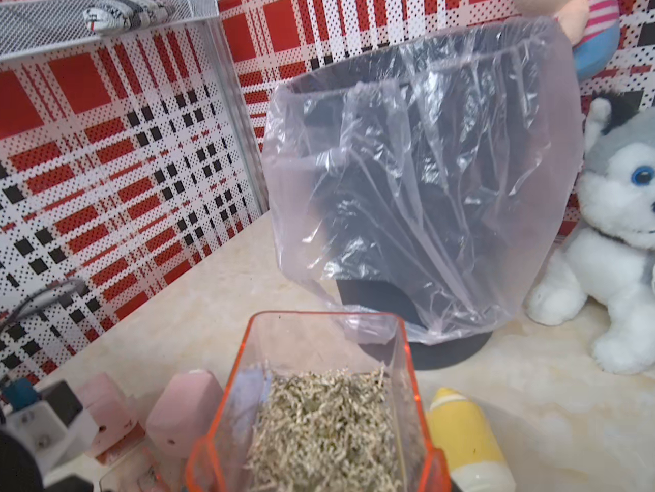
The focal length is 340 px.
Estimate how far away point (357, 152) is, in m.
0.244
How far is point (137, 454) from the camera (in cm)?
40.1
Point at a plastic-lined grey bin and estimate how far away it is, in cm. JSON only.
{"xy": [424, 142], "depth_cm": 22.9}
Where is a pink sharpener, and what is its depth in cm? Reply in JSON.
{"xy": [177, 424], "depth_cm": 32.7}
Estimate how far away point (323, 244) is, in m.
0.281
